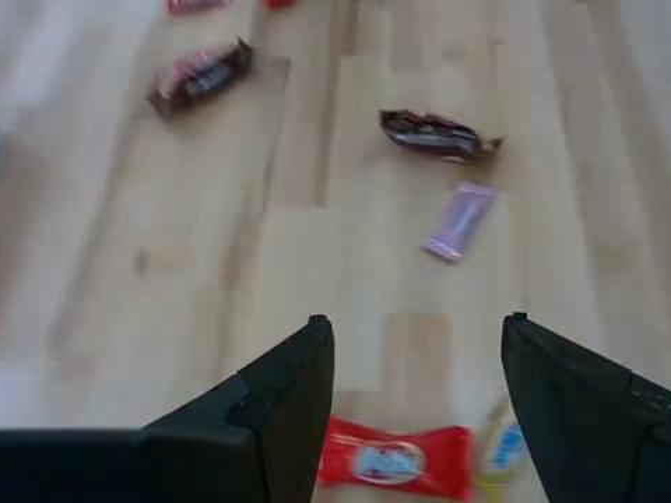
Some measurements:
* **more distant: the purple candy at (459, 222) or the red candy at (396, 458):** purple candy
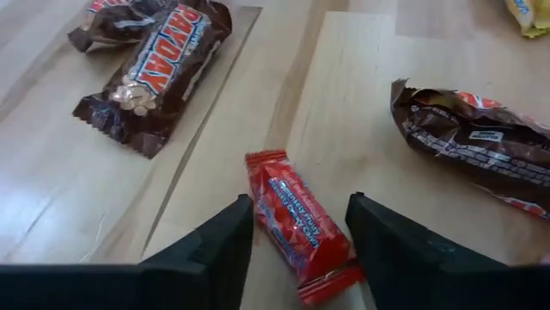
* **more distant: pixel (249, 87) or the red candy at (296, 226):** pixel (249, 87)
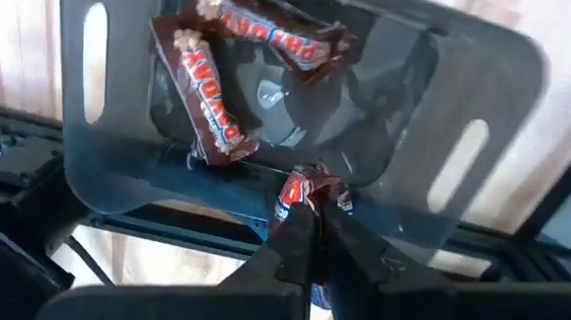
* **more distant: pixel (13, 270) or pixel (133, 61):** pixel (133, 61)
